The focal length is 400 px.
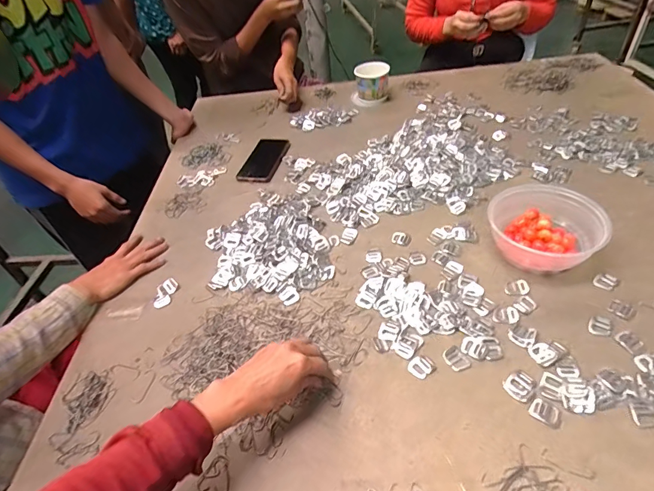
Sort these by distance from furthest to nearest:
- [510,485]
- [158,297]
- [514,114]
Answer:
[514,114] → [158,297] → [510,485]

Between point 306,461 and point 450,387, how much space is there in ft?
0.645

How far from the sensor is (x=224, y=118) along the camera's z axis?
1.147 meters

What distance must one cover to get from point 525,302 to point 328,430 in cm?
33.5

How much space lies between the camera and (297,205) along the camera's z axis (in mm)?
793

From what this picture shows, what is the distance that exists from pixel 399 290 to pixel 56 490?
45.9 centimetres

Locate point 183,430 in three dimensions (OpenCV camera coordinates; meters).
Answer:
(-0.136, 0.174, 0.374)

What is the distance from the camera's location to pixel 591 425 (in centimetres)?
44.7

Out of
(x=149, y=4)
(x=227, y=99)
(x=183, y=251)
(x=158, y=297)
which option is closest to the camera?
(x=158, y=297)

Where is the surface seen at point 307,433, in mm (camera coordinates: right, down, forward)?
(-24, 227, 478)

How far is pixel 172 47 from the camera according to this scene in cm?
233.4

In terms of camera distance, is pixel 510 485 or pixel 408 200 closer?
pixel 510 485

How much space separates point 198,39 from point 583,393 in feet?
4.475

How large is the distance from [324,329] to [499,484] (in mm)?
277

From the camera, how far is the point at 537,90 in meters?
1.081

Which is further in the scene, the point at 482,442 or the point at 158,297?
the point at 158,297

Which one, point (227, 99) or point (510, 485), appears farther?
point (227, 99)

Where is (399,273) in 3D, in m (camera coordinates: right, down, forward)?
(0.116, 0.045, 0.634)

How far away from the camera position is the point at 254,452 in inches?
18.40

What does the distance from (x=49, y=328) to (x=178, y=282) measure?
0.617 ft

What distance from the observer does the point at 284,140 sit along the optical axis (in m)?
1.023

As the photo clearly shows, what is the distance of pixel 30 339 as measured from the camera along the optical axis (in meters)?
0.525

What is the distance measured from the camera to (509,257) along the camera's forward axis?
61.9 cm
